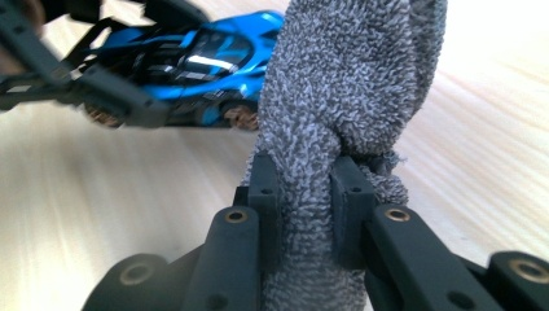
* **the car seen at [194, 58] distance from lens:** 143 mm
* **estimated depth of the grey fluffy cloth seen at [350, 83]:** 88 mm
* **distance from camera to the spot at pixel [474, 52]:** 209 mm
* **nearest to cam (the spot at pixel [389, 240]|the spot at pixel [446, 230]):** the spot at pixel [389, 240]
